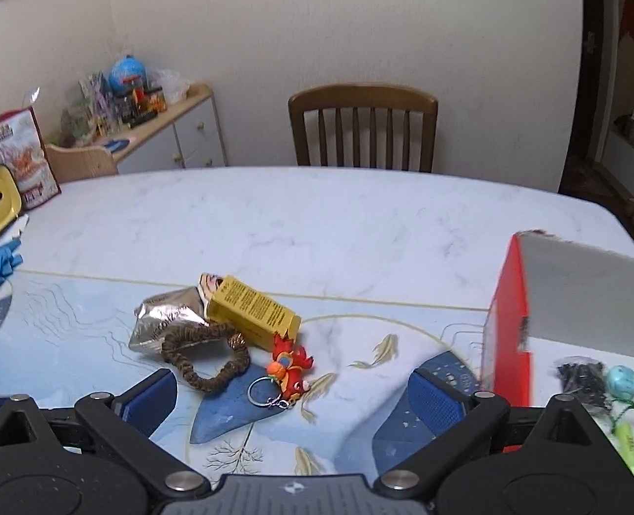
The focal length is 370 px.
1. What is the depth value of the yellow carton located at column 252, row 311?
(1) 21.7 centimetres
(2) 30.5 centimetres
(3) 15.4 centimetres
2
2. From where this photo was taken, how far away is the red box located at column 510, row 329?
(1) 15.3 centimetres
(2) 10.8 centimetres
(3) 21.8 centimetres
3
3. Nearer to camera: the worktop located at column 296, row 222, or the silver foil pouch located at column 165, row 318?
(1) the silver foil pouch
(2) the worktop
1
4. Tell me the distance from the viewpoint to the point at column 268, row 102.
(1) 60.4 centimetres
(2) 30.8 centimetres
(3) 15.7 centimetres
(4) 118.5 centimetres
4
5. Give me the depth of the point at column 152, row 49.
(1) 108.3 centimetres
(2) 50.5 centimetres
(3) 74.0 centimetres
1
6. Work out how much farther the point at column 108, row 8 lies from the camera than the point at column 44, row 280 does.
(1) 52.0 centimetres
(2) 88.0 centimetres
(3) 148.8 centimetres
1
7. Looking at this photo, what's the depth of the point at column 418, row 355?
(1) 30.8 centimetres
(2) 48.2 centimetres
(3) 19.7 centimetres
1
